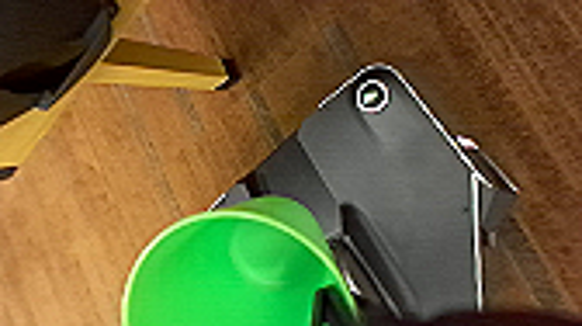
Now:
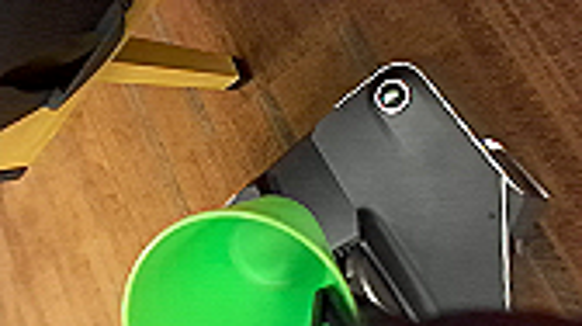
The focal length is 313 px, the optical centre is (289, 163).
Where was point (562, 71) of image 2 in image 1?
[534, 72]
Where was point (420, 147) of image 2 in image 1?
[399, 145]
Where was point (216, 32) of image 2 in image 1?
[205, 33]
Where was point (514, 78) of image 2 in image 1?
[490, 78]
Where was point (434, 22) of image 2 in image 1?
[415, 25]
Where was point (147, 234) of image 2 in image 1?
[137, 234]
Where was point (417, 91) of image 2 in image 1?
[395, 92]
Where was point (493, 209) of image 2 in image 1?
[466, 204]
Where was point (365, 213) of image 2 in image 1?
[348, 209]
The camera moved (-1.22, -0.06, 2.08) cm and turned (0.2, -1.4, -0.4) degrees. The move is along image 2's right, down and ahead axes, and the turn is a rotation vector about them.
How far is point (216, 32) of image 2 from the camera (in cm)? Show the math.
Same point in image 1: (205, 33)
Lens distortion: small
Corrected for the turn = (205, 33) rotated by (-0.2, 1.4, 0.4) degrees = (214, 35)
Parallax in y = 35 − 32 = 3 px, too small to triangulate
Estimated depth ≈ 104.5 cm
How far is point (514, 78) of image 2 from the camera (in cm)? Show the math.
Same point in image 1: (490, 78)
Lens distortion: small
Corrected for the turn = (490, 78) rotated by (-0.2, 1.4, 0.4) degrees = (501, 79)
Parallax in x = 501 − 514 = -13 px
Pixels from centre = 501 − 289 = 212 px
Depth = (focal length × move right − pixels from centre × move ahead) ÷ parallax = (313 × (-1.22) − 212 × 2.08) ÷ (-13) = (-381.86 − 440.96) ÷ (-13) = -822.82 ÷ (-13) = 63.3 cm
